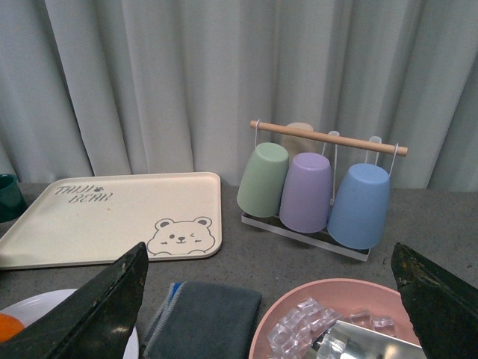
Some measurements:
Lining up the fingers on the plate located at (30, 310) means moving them 27.4 cm left and 25.8 cm down.
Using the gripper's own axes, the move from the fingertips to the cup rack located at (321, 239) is 12.8 cm right, 26.1 cm down and 30.8 cm forward.
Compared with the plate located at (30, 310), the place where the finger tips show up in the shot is higher.
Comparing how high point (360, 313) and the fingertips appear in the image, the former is lower.
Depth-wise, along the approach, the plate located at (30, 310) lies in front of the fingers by 16.7 cm.
